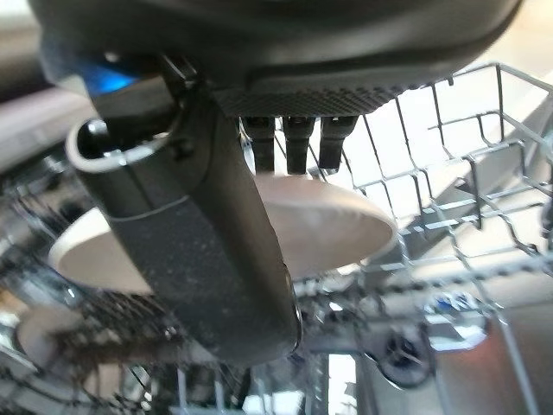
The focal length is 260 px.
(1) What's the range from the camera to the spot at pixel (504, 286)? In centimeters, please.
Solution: 19.3
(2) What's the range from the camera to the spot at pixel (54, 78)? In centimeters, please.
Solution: 5.4
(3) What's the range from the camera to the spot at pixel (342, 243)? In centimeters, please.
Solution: 18.8
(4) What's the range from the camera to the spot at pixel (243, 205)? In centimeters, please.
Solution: 6.7
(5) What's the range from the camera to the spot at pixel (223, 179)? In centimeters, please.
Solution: 6.1
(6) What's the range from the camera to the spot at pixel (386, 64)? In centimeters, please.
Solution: 5.8
